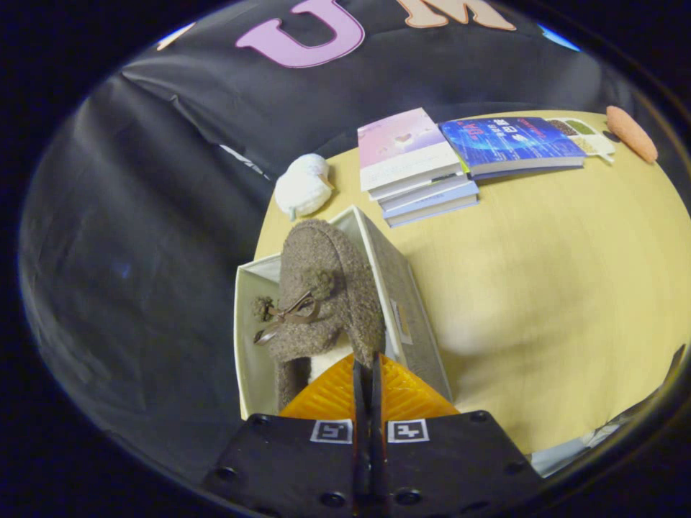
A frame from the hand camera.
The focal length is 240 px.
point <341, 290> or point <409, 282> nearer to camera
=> point <341, 290>
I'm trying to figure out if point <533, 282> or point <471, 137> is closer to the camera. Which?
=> point <533, 282>
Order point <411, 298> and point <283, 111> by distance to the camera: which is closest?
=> point <411, 298>
